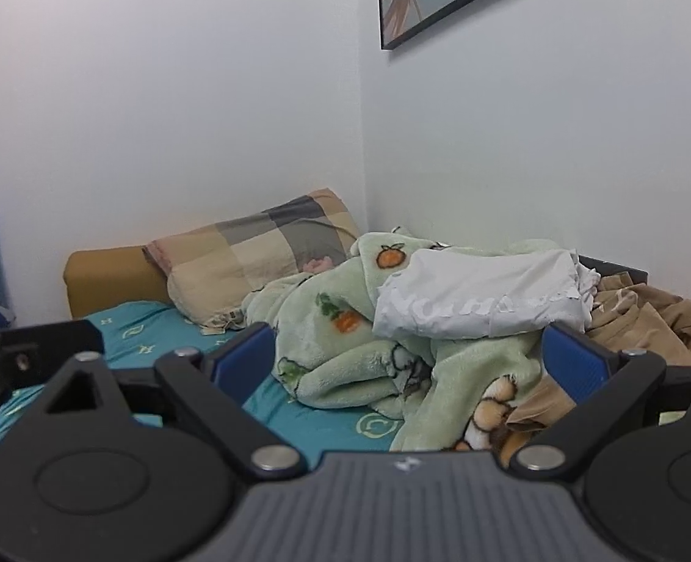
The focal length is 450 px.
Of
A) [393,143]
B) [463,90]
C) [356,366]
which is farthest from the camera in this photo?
[393,143]

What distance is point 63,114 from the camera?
4.336 ft

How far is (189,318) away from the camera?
4.147ft

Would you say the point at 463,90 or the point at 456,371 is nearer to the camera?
the point at 456,371

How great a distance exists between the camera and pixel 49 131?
1.322 m

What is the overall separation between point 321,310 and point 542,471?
29.59 inches

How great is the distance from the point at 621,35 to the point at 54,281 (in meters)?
1.798

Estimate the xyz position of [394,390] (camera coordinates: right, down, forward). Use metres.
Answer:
(0.080, 0.188, 0.758)

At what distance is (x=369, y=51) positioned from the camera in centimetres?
143.9

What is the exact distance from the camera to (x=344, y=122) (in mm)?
1602

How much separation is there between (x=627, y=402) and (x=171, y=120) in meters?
1.625

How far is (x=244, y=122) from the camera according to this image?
1.506 meters

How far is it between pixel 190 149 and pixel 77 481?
158.7 cm

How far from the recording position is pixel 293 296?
0.880m

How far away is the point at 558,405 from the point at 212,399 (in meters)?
0.398

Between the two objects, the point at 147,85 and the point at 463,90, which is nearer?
the point at 463,90

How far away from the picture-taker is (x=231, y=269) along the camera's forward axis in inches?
52.03

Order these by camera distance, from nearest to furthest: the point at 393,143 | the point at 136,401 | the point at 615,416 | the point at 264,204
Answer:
the point at 615,416, the point at 136,401, the point at 393,143, the point at 264,204

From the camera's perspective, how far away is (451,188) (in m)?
1.078

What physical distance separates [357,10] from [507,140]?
1.026 meters

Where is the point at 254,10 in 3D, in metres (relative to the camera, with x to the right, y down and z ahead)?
(-0.363, -0.957, 1.413)

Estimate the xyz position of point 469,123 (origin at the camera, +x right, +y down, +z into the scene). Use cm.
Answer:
(27.6, -35.6, 95.6)

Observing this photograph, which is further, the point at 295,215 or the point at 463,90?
the point at 295,215
